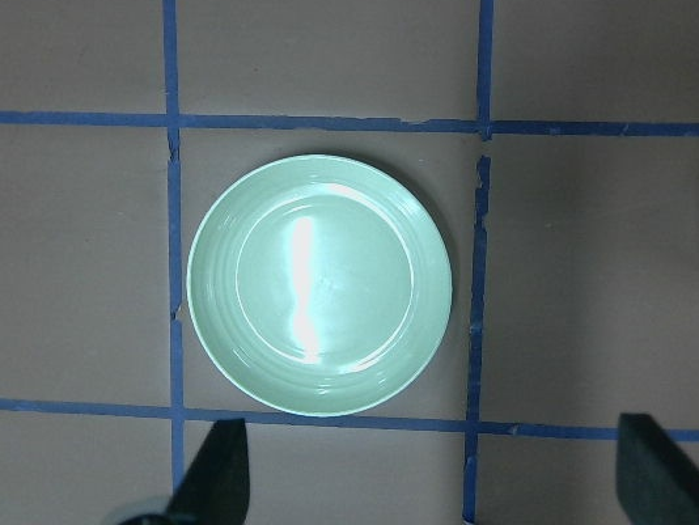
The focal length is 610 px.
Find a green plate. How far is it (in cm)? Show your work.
Pixel: (321, 286)
Endpoints: (186, 286), (452, 286)
Apparent span = 452 - 186 = 266 px
True span ≈ 21.0 cm
Distance = focal length × true span / apparent span = 610 × 21.0 / 266 = 48.2 cm
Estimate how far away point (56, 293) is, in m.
0.505
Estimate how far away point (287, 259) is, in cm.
48.5
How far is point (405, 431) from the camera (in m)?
0.502
